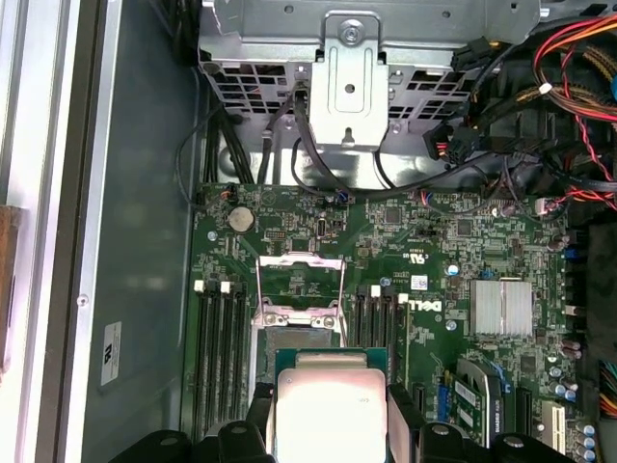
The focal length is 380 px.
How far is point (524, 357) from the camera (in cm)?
29.7
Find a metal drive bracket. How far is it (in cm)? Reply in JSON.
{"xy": [348, 110], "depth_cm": 23.4}
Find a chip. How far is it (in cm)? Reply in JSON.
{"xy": [392, 212], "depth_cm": 31.1}
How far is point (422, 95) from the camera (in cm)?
27.8
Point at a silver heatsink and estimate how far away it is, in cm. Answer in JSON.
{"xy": [502, 304], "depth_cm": 29.3}
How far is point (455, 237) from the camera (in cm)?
30.8
